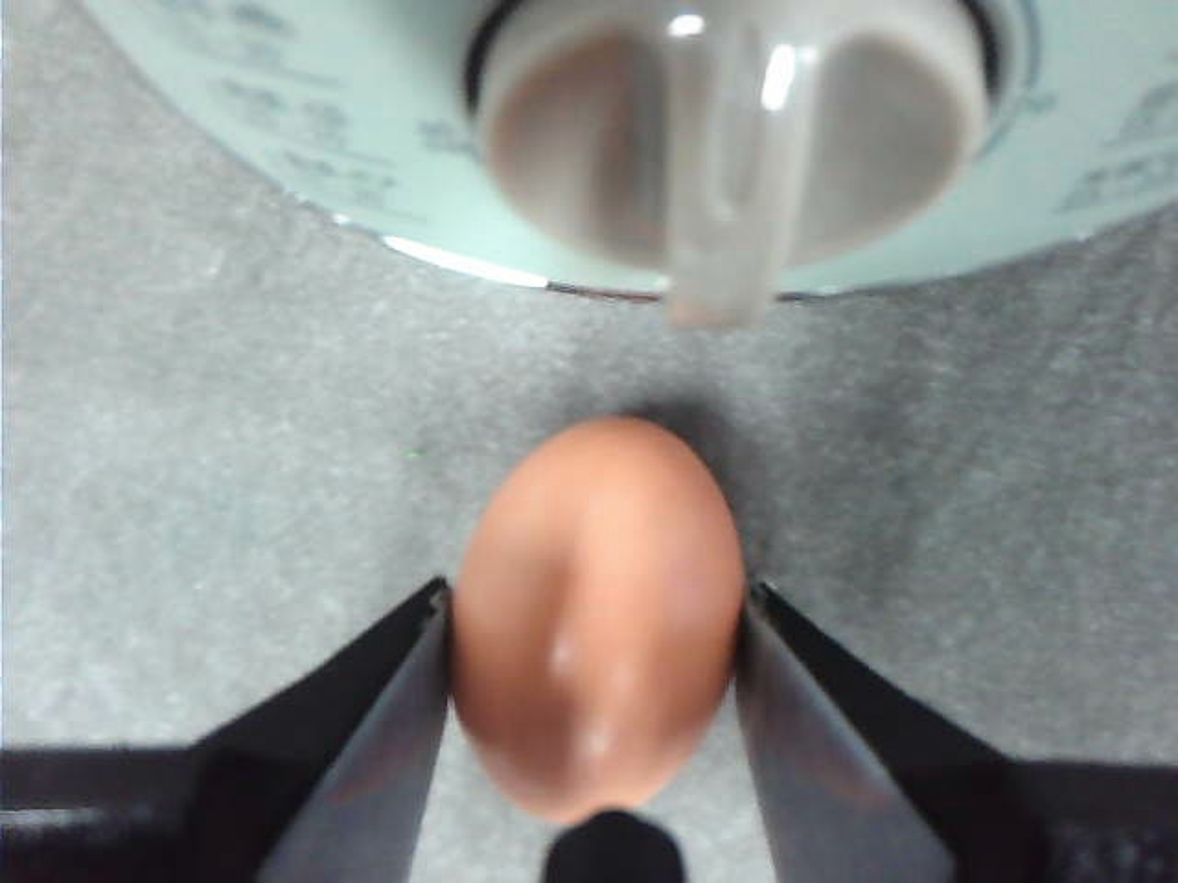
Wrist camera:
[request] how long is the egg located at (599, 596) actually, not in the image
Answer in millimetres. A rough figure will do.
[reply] 55mm
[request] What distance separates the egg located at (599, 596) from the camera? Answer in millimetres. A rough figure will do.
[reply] 103mm
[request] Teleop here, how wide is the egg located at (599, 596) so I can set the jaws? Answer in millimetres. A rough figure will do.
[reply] 39mm
